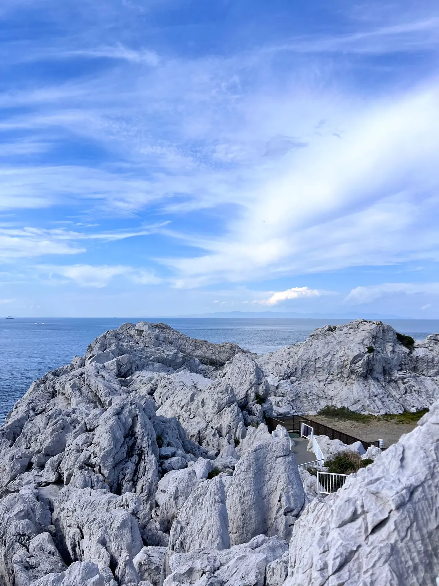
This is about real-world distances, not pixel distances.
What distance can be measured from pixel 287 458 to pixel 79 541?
6947mm

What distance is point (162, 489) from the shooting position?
14953 mm

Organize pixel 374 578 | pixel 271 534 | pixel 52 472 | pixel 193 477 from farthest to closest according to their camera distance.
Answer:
pixel 52 472, pixel 193 477, pixel 271 534, pixel 374 578

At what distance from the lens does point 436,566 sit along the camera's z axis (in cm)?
546

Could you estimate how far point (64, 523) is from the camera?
45.1 feet

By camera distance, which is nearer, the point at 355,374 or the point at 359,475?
the point at 359,475

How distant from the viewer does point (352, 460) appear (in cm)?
1894

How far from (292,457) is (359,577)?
7026 millimetres

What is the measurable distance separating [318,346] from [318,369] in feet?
8.77

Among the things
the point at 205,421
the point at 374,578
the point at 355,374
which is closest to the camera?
the point at 374,578

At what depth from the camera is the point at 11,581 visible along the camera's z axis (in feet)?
37.7

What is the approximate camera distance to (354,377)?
42469 mm

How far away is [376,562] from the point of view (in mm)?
5488

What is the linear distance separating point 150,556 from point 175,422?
11.2 metres

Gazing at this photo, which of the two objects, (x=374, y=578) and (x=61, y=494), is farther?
(x=61, y=494)

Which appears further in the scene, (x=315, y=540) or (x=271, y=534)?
(x=271, y=534)

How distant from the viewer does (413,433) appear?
6395mm

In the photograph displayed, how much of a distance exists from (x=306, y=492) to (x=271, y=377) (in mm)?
29331

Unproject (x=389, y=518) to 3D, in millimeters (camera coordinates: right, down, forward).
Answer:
(2340, 3098, 5695)

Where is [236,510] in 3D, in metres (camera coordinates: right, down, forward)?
(0.47, 5.93, 11.30)

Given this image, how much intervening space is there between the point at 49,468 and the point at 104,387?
1048 cm

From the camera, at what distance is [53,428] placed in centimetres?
2061

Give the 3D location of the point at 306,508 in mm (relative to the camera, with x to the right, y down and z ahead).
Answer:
(1511, 3753, 7238)
